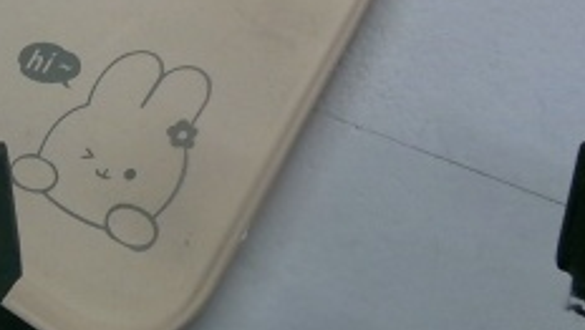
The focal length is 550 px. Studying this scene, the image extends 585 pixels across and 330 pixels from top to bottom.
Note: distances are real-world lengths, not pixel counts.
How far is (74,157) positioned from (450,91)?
5.45 inches

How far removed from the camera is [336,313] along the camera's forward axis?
17.0 cm

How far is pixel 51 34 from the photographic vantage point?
0.739 feet

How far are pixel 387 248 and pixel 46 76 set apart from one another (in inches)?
5.90

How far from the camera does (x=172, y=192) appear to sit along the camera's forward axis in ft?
0.621

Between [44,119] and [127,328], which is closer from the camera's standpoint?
[127,328]

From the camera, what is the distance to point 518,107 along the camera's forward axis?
19.2 centimetres

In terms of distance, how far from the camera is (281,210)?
0.184 m

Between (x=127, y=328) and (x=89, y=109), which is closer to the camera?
(x=127, y=328)

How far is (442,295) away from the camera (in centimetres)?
17.0

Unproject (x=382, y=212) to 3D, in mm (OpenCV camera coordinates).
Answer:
(28, 15, 181)

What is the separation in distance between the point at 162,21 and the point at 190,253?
3.96 inches

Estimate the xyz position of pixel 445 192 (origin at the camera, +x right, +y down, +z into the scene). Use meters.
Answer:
(0.048, 0.009, 0.182)

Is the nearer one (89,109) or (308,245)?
(308,245)

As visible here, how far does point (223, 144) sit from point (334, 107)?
42 mm

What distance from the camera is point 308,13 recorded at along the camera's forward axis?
21.5 cm

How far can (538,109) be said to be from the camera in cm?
19.1

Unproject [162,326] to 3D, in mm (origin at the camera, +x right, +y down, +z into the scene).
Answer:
(-40, 50, 170)

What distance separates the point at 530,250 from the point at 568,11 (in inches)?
3.64

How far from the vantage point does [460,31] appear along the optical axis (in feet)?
0.678

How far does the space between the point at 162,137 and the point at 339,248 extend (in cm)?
7.5
